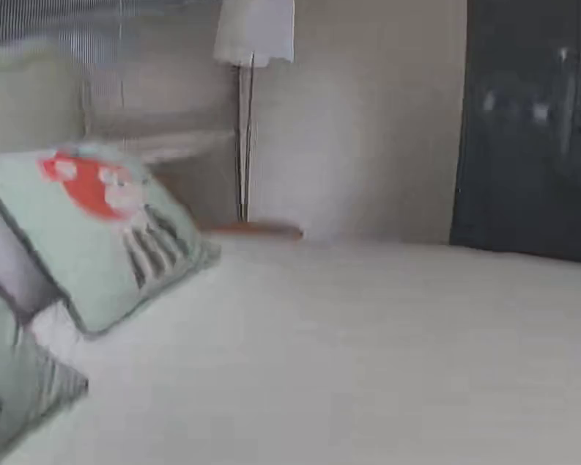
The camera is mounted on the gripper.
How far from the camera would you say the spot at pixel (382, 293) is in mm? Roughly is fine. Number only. 762
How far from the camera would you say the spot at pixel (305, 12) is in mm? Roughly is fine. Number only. 2458
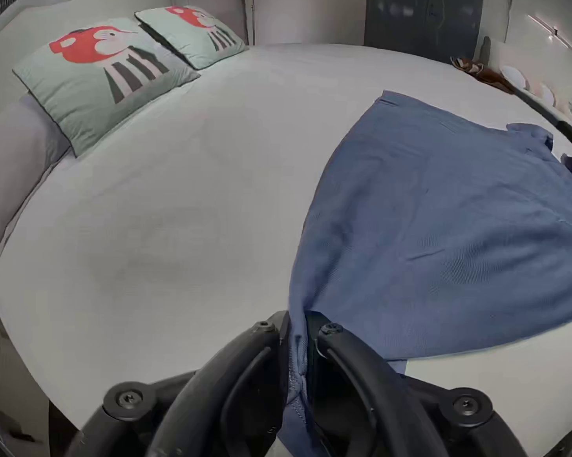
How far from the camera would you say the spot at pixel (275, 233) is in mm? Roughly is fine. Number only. 166
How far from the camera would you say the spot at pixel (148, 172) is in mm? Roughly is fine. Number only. 229
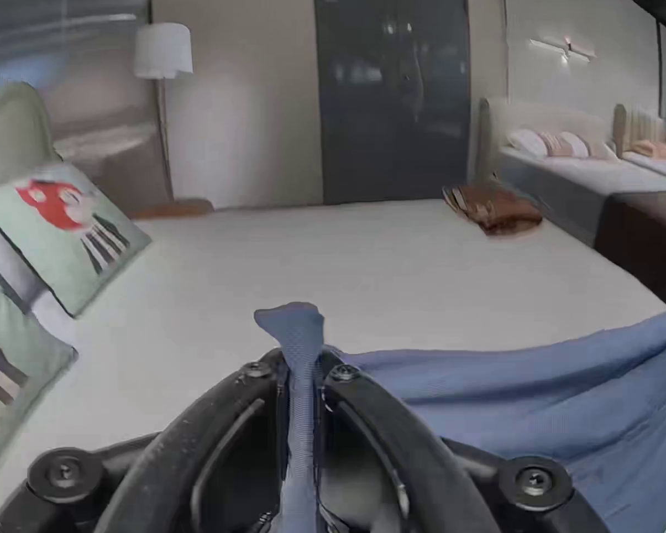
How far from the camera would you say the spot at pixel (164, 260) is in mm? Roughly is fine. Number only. 821
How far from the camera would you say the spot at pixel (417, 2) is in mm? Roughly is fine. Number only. 2004
